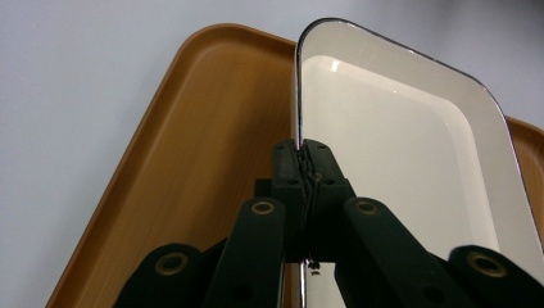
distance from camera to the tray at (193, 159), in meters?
Depth: 0.167 meters.

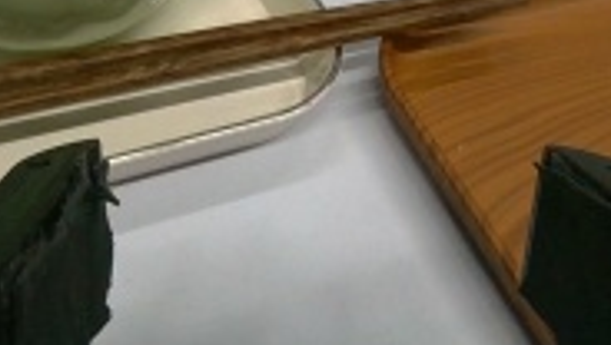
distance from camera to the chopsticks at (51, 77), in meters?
Depth: 0.181 meters.

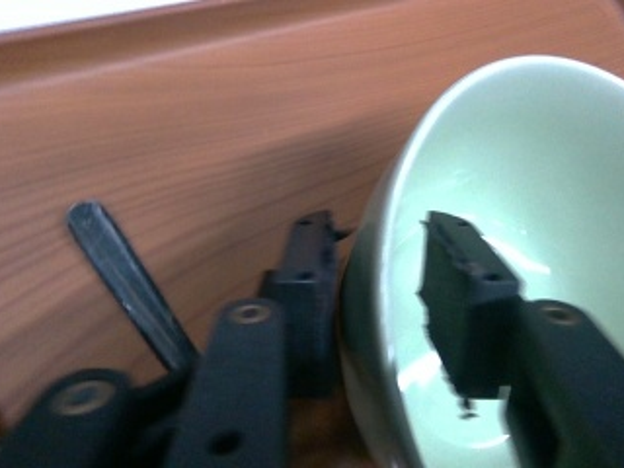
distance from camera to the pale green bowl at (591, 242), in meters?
Depth: 0.151 meters.

